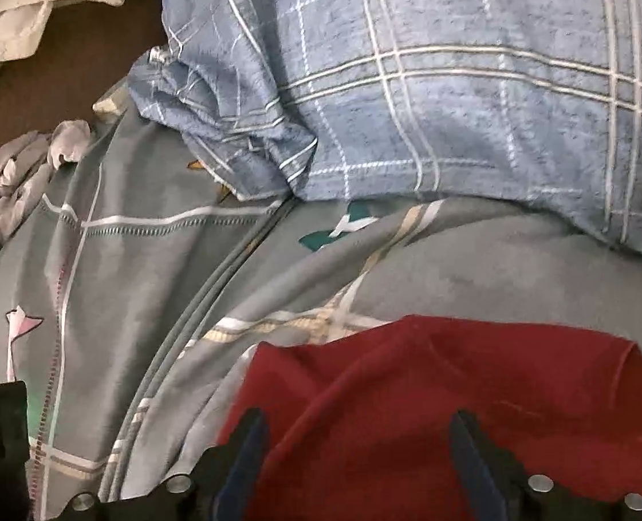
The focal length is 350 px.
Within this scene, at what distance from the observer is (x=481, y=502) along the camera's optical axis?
6.8 centimetres

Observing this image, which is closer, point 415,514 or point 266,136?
point 415,514

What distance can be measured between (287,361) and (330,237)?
0.121 metres

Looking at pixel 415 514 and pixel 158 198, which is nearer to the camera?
pixel 415 514

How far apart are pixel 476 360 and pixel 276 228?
21.4 cm

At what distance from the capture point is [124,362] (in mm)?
231

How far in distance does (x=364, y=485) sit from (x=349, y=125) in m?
0.232

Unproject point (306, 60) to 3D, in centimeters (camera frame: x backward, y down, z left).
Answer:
(-24.3, -15.6, 1.4)

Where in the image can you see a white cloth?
(22, 4)

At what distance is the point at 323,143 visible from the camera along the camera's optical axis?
0.922 ft

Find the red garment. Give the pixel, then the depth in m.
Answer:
[434,388], 0.134 m

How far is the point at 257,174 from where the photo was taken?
1.029ft

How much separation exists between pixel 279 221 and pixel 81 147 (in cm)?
25.3

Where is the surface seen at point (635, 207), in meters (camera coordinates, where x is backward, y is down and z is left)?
(-0.146, -0.041, -0.182)

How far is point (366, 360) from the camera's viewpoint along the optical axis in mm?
149

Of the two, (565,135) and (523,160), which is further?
(523,160)

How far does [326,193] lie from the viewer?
302mm

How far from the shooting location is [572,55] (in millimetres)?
128

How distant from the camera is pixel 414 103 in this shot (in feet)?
0.676
